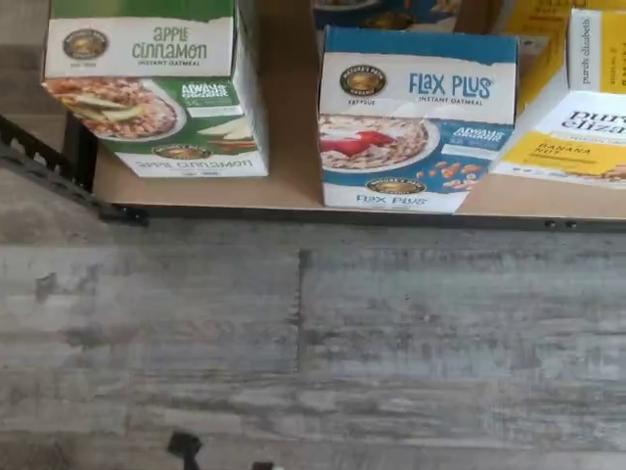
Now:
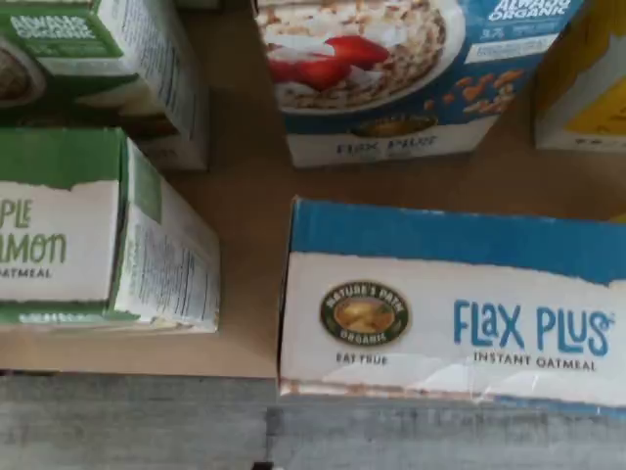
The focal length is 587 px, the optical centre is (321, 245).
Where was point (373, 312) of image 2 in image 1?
[367, 80]
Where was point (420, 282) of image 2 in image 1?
[391, 65]
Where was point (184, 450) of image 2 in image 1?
[241, 278]
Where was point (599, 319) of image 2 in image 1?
[484, 82]
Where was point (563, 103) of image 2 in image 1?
[503, 14]
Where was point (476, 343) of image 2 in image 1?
[420, 93]
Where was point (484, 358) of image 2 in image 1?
[424, 100]
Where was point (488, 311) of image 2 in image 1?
[427, 78]
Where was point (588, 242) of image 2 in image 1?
[481, 45]
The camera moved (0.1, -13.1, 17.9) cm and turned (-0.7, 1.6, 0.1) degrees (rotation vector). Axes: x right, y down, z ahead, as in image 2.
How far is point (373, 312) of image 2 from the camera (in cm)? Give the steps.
Match in image 1: (367, 80)
Lens distortion: small
With the camera's turn undone = (367, 80) rotated by (0.7, -1.6, -0.1) degrees = (350, 72)
Disparity in y = 72 − 312 = -240 px
Pixels from centre = 72 − 245 = -173 px
Depth = (focal length × move down − pixels from centre × move ahead) ÷ disparity = (587 × (-13.1) − (-173) × 17.9) ÷ (-240) = (-7689.7 − (-3096.7)) ÷ (-240) = -4593 ÷ (-240) = 19.1 cm
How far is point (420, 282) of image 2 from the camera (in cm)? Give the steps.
Match in image 1: (391, 65)
Lens distortion: small
With the camera's turn undone = (391, 65) rotated by (0.7, -1.6, -0.1) degrees = (374, 58)
Disparity in y = 58 − 282 = -224 px
Pixels from centre = 58 − 245 = -187 px
Depth = (focal length × move down − pixels from centre × move ahead) ÷ disparity = (587 × (-13.1) − (-187) × 17.9) ÷ (-224) = (-7689.7 − (-3347.3)) ÷ (-224) = -4342.4 ÷ (-224) = 19.4 cm
